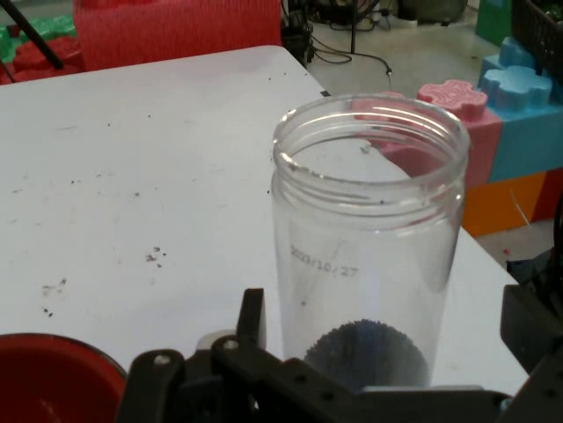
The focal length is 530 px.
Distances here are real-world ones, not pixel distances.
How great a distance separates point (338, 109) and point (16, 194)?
0.398m

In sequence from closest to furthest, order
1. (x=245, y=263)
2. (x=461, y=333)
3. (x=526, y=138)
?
(x=461, y=333) < (x=245, y=263) < (x=526, y=138)

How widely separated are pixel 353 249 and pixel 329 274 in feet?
0.046

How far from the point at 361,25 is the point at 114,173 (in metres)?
2.173

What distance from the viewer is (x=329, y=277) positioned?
0.574 ft

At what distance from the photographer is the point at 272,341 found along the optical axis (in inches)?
13.22

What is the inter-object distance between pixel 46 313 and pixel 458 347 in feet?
0.888

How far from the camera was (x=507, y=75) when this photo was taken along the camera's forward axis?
3.724 feet

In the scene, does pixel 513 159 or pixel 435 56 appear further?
pixel 435 56

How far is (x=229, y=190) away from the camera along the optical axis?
0.475 meters

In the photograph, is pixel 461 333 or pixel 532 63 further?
pixel 532 63

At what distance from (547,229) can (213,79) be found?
0.948 meters

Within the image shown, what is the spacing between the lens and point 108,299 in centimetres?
37.3

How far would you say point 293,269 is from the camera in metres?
0.185

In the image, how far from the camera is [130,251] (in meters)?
0.414

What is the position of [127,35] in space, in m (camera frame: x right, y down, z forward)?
(-0.219, -0.252, 0.765)

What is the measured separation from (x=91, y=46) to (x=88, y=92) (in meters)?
0.133

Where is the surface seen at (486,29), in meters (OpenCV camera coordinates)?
(0.850, -0.757, 2.230)

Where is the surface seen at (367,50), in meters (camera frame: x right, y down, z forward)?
(0.360, -0.673, 2.231)

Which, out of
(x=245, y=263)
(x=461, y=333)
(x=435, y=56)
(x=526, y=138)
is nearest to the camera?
(x=461, y=333)

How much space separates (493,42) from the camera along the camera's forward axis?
7.215 ft

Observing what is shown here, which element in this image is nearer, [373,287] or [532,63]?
[373,287]

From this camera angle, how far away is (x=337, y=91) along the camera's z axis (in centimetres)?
193.9
